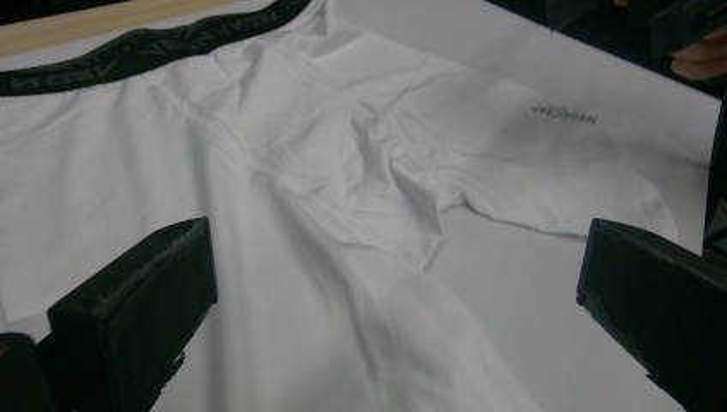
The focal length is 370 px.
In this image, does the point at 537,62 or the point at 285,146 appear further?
the point at 537,62

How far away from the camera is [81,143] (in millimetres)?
250

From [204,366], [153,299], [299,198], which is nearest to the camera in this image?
[153,299]

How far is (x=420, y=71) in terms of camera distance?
391 millimetres

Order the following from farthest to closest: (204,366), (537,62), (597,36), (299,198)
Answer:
(597,36)
(537,62)
(299,198)
(204,366)

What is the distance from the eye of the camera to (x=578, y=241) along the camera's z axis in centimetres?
26.9

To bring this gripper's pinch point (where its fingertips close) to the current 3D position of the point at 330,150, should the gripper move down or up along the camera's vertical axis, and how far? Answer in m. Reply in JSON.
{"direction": "up", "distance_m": 0.050}

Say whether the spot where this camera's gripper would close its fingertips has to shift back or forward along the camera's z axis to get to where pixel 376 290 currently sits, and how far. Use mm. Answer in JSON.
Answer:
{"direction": "forward", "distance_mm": 102}

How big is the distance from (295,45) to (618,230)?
0.353 metres

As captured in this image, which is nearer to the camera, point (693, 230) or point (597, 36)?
point (693, 230)

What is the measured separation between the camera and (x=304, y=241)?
0.750ft

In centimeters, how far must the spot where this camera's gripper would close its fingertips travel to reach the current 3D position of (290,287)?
11.3

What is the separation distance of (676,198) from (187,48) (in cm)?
45.2

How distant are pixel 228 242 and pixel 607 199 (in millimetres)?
290

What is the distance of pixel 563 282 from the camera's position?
9.54 inches

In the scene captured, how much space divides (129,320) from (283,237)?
6.78 inches

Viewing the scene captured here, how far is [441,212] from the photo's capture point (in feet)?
0.863

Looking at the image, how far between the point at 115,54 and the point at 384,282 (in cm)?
30.2

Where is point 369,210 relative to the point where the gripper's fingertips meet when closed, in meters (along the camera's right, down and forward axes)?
(-0.006, -0.005, 0.138)

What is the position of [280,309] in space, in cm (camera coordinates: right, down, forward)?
(-4.5, 5.5, 19.9)

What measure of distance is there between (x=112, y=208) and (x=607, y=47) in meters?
0.595

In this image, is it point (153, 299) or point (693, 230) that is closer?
point (153, 299)

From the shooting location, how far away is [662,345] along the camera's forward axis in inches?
2.58

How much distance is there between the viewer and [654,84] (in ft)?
1.477

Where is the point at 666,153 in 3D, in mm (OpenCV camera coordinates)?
(294, -51, 359)

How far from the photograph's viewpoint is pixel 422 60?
408 mm

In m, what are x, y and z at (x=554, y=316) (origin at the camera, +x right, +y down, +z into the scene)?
(0.116, 0.067, 0.225)
